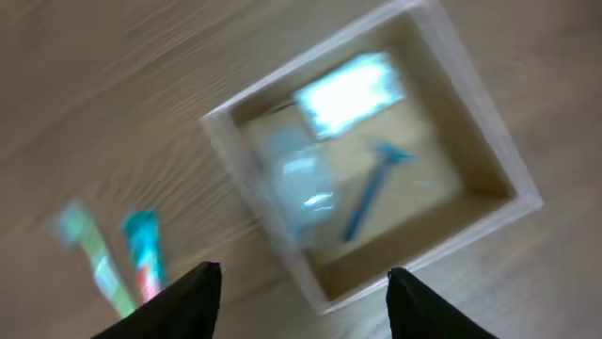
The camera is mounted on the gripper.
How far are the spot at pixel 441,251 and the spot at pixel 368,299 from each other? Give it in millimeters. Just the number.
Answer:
139
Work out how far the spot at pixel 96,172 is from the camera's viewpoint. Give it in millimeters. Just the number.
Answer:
351
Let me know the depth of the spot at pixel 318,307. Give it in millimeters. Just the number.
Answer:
254
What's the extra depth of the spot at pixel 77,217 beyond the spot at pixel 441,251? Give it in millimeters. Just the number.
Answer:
114
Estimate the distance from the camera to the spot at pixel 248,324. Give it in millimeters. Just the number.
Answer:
351
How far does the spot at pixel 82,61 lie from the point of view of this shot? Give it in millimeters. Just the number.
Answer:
348
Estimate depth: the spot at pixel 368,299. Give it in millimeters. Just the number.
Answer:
346
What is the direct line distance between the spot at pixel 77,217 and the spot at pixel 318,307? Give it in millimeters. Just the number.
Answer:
299
